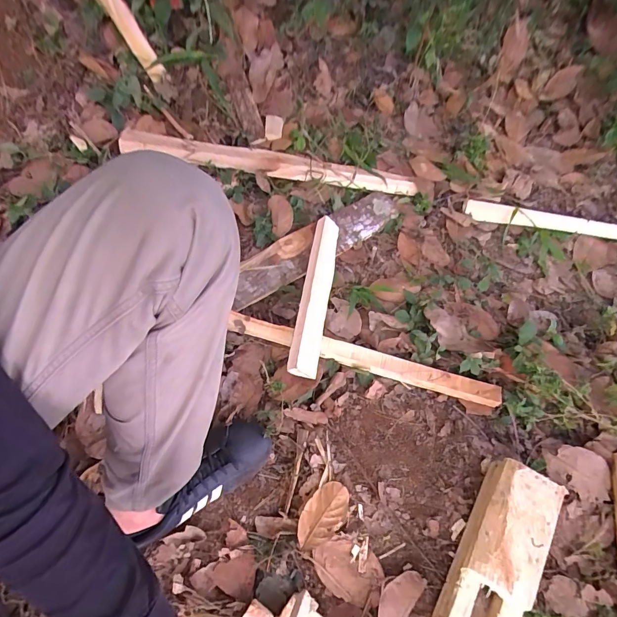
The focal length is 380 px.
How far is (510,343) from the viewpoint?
0.739m

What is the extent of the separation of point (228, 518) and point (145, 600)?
0.263 m

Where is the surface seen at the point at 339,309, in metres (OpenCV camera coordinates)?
(0.059, 0.007, 0.755)

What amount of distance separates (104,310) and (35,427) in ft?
0.386

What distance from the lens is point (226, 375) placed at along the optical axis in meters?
0.672

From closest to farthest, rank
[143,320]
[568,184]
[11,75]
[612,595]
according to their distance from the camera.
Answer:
[143,320] < [612,595] < [11,75] < [568,184]

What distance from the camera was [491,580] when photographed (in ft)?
1.647

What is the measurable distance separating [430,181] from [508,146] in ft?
0.775

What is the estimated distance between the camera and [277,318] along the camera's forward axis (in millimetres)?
732

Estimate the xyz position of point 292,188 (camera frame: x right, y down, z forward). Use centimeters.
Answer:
(-3.6, -25.9, 87.5)

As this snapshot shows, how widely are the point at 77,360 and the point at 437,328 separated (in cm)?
59.1

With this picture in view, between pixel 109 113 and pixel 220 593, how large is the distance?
91.5cm

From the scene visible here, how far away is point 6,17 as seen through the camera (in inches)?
32.68

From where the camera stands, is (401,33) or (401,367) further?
(401,33)

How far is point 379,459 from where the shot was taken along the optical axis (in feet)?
2.115

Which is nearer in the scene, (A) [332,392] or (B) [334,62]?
(A) [332,392]

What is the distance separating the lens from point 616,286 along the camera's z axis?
835 mm

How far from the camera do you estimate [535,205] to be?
0.897 meters

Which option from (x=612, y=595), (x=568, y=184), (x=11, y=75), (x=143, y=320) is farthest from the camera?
(x=568, y=184)

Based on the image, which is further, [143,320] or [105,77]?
[105,77]

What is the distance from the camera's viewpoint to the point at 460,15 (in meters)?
0.862

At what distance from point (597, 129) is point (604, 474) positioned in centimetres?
85.6

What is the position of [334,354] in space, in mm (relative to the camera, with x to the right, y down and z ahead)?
(46, 85, 688)
